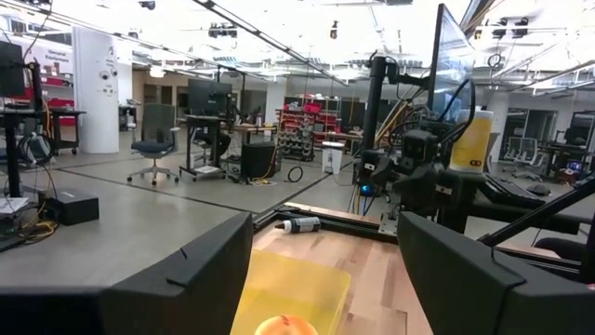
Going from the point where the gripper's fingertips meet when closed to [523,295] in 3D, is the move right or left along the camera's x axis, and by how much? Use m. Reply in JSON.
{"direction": "right", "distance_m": 0.031}

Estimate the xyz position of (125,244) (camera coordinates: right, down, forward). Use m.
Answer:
(-1.431, 0.602, 2.439)

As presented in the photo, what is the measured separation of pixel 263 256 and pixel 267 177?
462.0cm

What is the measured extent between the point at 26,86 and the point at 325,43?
4.38 m

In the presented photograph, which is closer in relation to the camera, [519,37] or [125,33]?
[519,37]

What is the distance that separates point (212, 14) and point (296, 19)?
5.205 ft

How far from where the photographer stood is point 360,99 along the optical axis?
5573 millimetres

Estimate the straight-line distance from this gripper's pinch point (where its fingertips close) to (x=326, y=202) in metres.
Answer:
3.88

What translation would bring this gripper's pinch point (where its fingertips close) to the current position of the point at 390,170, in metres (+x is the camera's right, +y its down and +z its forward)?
(0.158, -0.019, 0.450)

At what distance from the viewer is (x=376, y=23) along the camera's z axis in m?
4.90

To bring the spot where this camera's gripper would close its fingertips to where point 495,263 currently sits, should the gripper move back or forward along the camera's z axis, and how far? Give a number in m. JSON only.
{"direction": "back", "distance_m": 0.043}

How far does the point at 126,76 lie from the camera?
5.81m

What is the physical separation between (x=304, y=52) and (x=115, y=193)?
3.91 meters

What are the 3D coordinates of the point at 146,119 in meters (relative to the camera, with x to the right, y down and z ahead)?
(-2.006, -0.664, 3.903)

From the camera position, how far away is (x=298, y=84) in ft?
18.75

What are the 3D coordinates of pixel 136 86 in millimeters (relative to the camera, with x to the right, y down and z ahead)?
(-3280, -1688, 5973)

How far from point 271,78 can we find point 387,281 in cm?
559.9

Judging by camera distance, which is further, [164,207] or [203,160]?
[203,160]

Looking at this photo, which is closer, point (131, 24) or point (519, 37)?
point (519, 37)

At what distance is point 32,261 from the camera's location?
2.07 meters

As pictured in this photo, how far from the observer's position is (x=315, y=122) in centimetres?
559.5

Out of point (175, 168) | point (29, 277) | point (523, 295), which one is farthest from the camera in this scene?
point (175, 168)

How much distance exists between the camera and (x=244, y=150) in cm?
482.7

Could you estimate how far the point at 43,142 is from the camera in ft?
9.08

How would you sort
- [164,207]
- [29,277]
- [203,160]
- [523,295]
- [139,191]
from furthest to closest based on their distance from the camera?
[203,160], [139,191], [164,207], [29,277], [523,295]

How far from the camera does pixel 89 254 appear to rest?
222.9 centimetres
